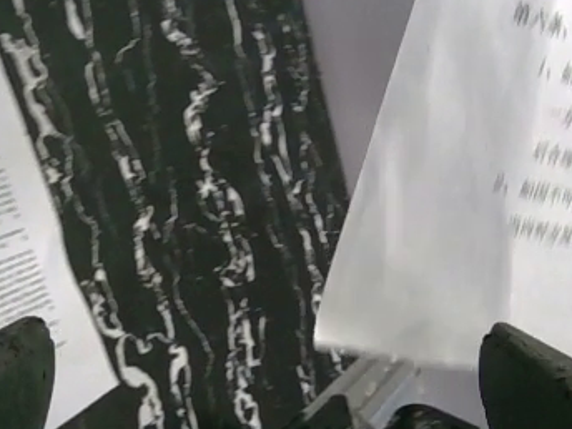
For the spot at pixel (556, 391) and the spot at pixel (424, 389), which is farther from the camera? spot at pixel (424, 389)
Pick the nearer of the spot at pixel (476, 393) and the spot at pixel (197, 135). spot at pixel (197, 135)
the spot at pixel (45, 197) further from lens than the spot at pixel (428, 346) yes
